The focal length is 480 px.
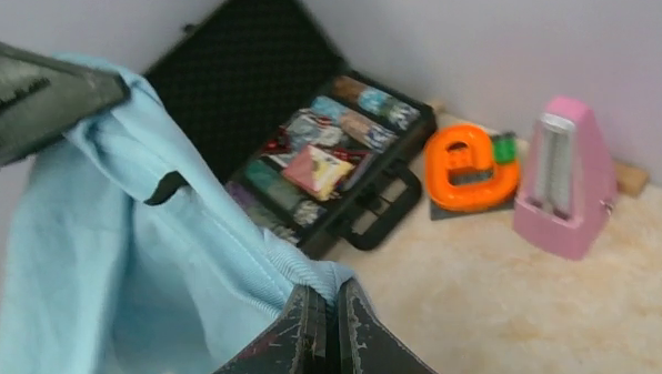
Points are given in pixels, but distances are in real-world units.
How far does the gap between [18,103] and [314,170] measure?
1.638ft

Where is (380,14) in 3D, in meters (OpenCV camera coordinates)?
(0.071, -0.245, 0.701)

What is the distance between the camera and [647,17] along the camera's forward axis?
1.413 ft

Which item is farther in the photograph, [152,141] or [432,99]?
[432,99]

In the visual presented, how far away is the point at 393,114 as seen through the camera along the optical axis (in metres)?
0.741

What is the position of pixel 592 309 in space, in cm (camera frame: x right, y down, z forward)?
(30.2, 14.1, 53.3)

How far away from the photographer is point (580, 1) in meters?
0.465

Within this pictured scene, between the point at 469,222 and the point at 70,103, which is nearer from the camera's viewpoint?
the point at 70,103

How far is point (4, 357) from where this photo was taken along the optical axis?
0.220 meters

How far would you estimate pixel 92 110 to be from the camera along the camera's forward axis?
0.815 feet

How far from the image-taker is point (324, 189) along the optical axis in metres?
0.696

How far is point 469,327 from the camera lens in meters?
0.575

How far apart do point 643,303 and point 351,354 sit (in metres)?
0.561

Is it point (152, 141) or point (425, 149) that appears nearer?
point (152, 141)

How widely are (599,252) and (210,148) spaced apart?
587 mm

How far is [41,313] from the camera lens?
22.6cm

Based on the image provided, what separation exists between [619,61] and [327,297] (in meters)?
0.497

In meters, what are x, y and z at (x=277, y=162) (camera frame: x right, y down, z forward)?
(-0.086, -0.038, 0.778)

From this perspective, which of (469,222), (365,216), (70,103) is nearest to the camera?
(70,103)

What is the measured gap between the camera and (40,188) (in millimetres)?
249

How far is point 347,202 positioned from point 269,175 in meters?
0.148

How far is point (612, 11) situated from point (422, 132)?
0.317 m

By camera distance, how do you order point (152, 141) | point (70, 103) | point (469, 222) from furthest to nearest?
point (469, 222) → point (70, 103) → point (152, 141)
